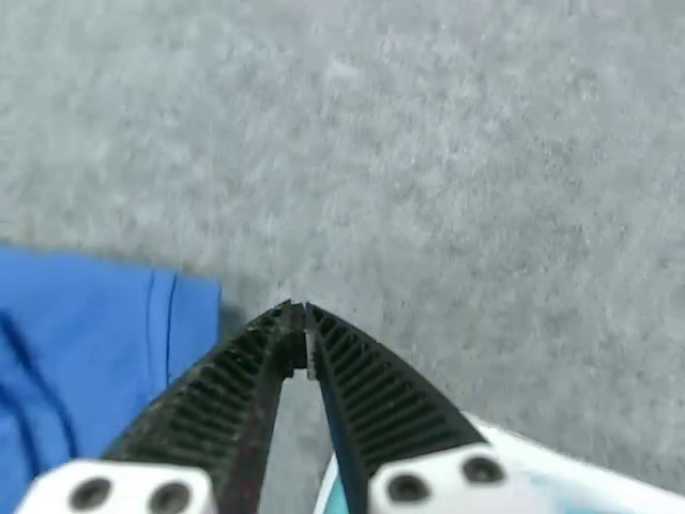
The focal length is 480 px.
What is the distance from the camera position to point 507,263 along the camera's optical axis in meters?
0.212

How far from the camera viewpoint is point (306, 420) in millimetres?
185

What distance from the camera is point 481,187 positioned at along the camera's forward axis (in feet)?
0.700

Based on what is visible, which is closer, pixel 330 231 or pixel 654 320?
pixel 330 231

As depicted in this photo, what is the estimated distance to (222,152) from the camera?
0.192 m

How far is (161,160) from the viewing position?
18.6cm

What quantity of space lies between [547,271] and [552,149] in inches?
2.20

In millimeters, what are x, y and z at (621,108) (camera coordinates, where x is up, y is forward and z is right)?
(67, 231, 135)

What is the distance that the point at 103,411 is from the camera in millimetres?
170

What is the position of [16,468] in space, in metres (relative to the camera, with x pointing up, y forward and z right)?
(-0.072, 0.161, -0.106)

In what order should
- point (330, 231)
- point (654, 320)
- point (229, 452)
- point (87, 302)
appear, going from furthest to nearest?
point (654, 320) > point (330, 231) > point (87, 302) > point (229, 452)

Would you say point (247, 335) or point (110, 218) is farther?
point (110, 218)

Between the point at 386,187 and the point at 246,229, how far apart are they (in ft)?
0.201

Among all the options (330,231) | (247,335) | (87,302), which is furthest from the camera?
(330,231)

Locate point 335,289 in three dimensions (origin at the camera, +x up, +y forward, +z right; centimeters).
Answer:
(-1.6, 19.5, 0.0)

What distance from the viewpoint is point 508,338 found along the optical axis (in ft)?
0.683

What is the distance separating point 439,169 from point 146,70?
125 mm

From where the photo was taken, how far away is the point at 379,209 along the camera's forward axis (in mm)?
203

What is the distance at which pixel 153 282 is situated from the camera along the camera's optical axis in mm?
179

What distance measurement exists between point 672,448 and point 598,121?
0.153 metres

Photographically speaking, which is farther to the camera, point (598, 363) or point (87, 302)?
point (598, 363)

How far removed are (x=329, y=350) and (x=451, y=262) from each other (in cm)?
10.5

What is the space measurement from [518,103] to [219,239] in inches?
5.74
